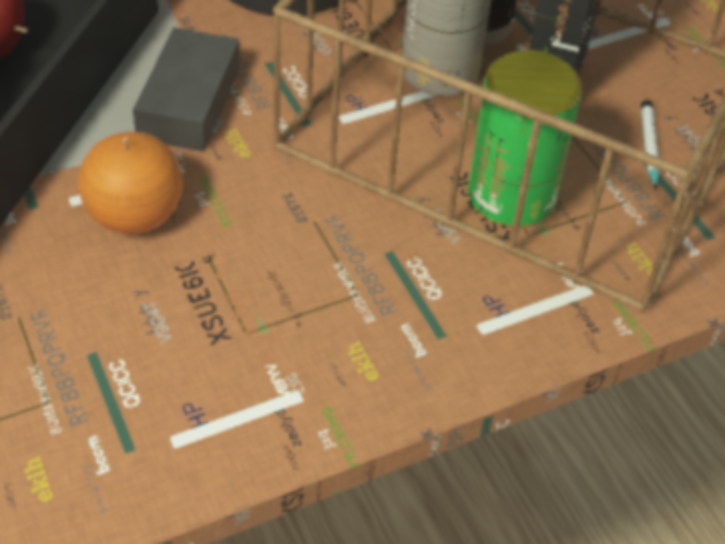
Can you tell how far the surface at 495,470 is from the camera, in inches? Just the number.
64.1
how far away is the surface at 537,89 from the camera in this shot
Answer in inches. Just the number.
34.4
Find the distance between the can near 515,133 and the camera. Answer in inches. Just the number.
34.7
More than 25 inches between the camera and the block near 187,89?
Yes.
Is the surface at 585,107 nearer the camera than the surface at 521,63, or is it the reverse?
surface at 521,63
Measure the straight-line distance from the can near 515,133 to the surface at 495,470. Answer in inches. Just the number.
32.4
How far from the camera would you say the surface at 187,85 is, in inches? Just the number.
39.0
